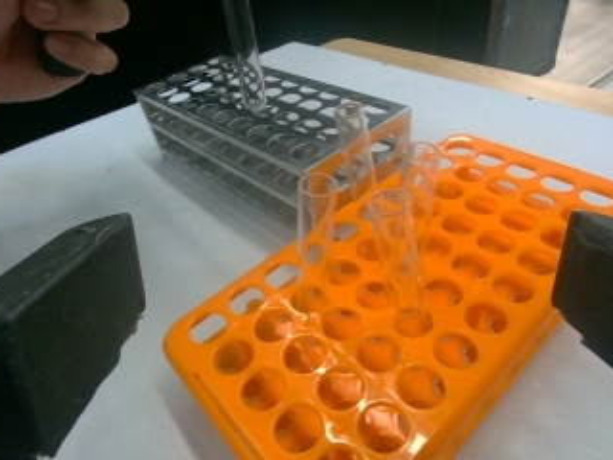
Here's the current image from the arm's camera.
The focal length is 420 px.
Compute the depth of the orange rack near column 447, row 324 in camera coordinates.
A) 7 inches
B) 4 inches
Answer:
A
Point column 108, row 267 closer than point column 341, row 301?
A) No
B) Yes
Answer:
B
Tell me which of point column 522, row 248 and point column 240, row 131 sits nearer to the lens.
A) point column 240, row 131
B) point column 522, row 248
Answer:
B
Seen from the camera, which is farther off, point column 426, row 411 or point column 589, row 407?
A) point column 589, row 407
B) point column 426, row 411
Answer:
A
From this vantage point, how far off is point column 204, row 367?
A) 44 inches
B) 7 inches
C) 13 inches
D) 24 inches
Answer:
B
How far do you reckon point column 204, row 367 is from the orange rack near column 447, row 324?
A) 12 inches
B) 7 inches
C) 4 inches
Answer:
C
